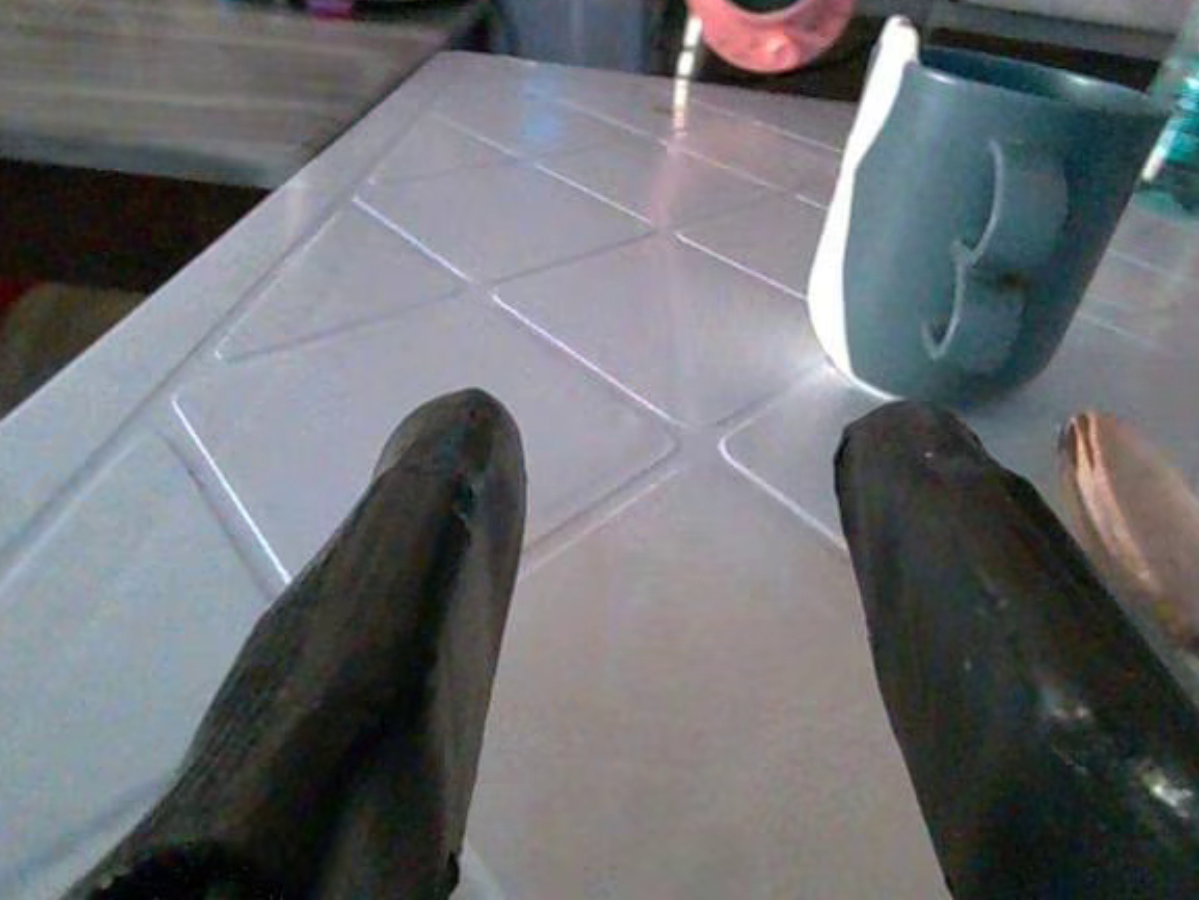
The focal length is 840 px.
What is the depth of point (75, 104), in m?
0.43
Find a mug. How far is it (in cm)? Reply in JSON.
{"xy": [988, 171], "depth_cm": 21.0}
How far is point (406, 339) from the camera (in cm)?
23.9
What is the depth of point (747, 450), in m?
0.21
